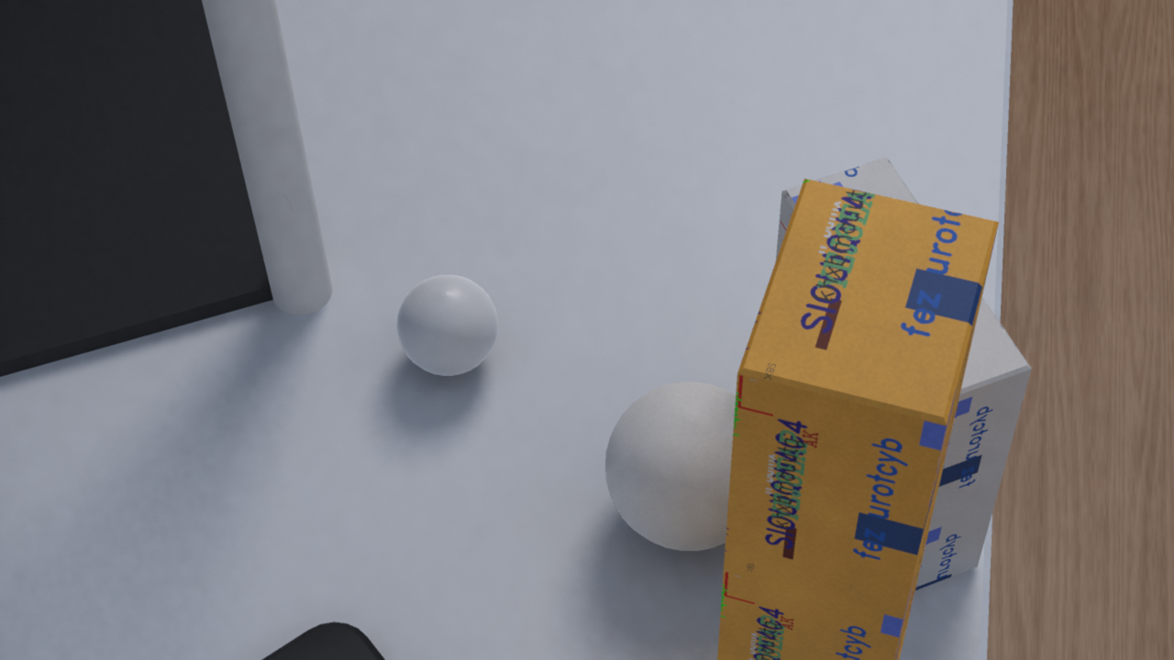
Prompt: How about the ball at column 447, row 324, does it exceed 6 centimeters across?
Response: no

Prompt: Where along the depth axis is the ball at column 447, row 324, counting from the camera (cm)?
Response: 51.7 centimeters

